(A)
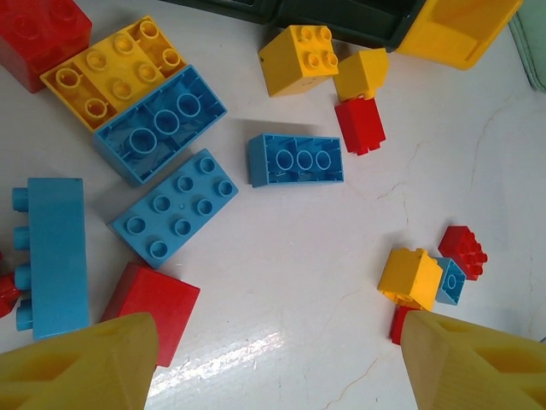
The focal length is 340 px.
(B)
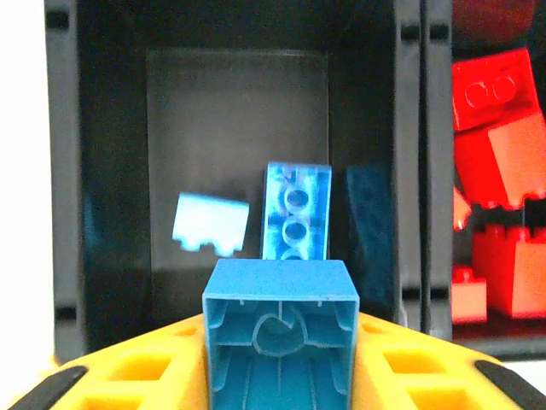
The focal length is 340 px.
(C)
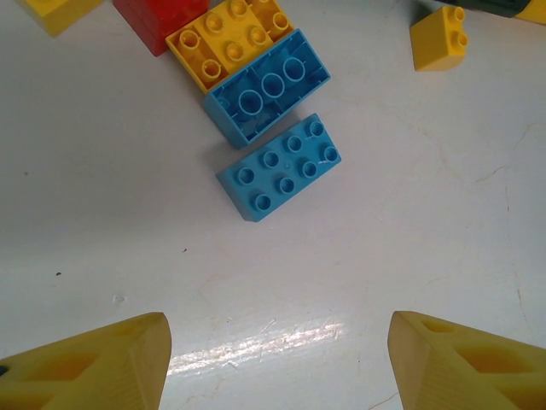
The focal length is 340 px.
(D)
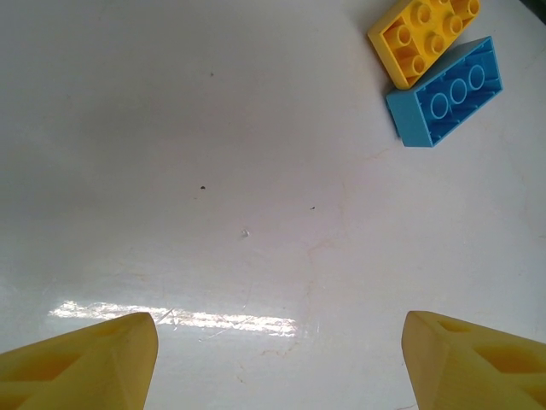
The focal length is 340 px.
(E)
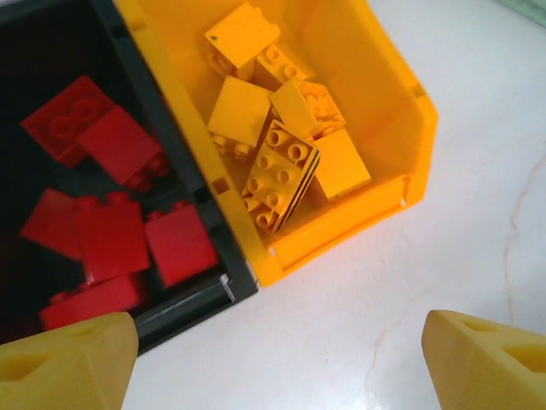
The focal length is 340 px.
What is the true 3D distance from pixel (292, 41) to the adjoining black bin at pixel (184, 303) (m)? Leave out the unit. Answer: 0.194
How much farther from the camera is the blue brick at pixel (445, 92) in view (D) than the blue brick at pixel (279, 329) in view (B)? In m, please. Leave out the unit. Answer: 0.093
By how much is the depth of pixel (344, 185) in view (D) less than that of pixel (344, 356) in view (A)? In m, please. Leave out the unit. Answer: 0.075
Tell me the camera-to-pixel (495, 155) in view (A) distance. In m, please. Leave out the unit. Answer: 0.415
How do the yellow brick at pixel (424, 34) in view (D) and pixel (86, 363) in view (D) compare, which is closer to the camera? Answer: pixel (86, 363) in view (D)
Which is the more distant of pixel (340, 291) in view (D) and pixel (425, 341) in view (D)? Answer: pixel (340, 291) in view (D)
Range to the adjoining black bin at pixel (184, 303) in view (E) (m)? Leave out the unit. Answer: 0.176
